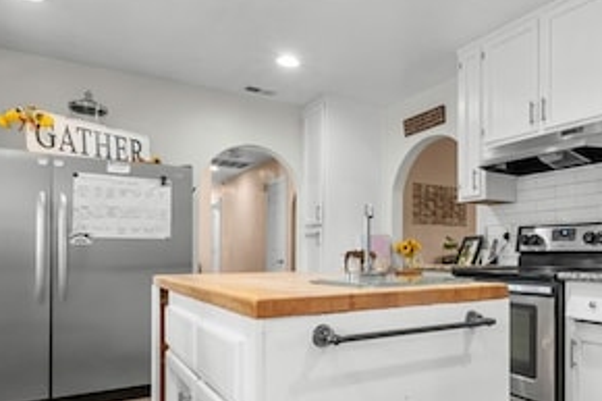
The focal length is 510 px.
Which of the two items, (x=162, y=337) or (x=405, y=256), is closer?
(x=405, y=256)

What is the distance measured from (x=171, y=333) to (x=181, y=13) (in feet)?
7.48

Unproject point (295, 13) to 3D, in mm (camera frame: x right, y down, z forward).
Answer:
(31, -1145, 3441)

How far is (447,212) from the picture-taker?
6.12 m

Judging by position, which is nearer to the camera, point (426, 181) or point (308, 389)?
point (308, 389)

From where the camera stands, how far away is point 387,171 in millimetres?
5120

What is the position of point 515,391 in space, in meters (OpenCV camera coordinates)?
(1.12, 1.00, 2.43)

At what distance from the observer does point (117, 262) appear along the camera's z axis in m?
4.04

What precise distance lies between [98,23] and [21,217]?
1.33m

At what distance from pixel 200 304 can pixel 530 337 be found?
1.69m

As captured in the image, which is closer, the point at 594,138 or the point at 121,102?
the point at 594,138

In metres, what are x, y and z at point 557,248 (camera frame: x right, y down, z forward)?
(1.56, 0.29, 2.83)

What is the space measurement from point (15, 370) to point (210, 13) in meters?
2.55

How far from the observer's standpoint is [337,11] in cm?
335

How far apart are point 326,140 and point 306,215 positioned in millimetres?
748

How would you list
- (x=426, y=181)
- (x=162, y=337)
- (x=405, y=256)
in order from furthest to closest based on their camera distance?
1. (x=426, y=181)
2. (x=162, y=337)
3. (x=405, y=256)

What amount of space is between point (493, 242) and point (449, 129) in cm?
109

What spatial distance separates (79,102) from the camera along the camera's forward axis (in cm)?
449

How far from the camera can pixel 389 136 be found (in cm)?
515

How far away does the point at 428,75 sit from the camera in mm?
4306

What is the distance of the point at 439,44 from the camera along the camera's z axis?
12.0ft

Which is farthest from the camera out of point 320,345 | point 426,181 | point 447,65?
point 426,181

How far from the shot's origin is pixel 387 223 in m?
5.08
